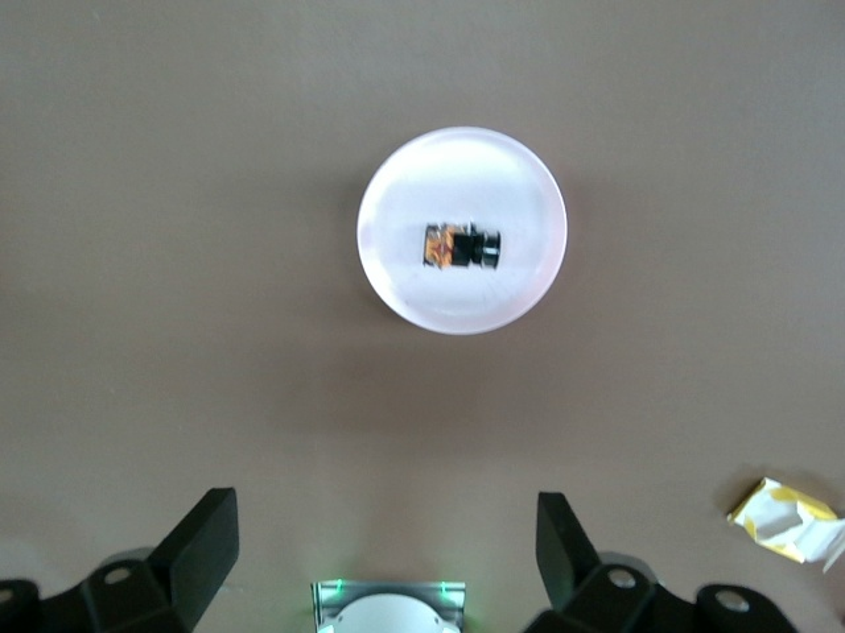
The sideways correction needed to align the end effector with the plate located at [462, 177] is 0.046 meters right.
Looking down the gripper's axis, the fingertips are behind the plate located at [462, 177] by 0.302 meters.
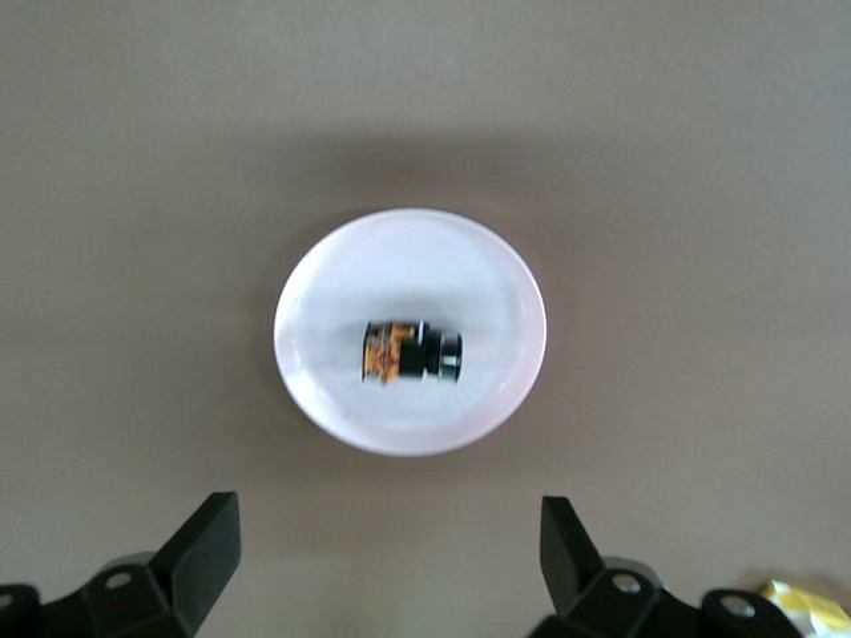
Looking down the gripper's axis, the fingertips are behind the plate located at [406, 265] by 0.191 meters.
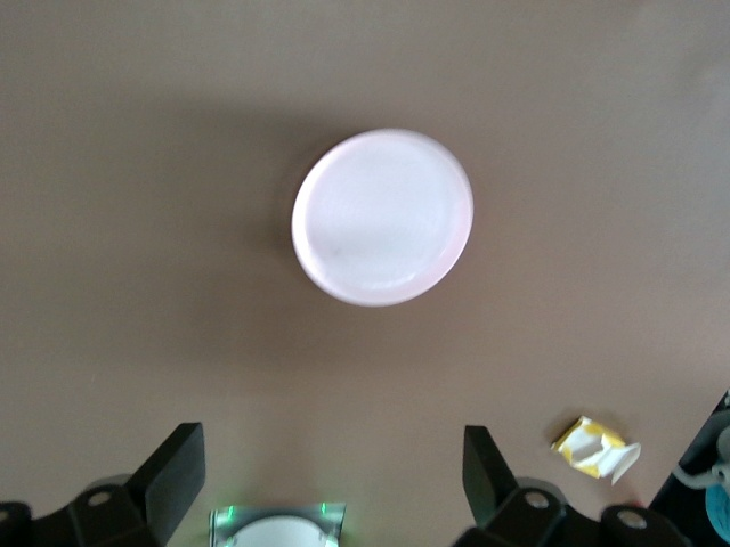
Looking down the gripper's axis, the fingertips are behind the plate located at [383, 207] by 0.307 meters.
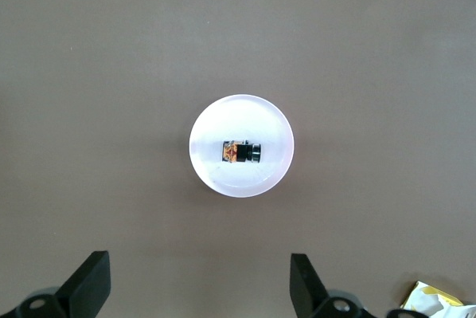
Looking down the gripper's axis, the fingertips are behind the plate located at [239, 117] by 0.398 meters.
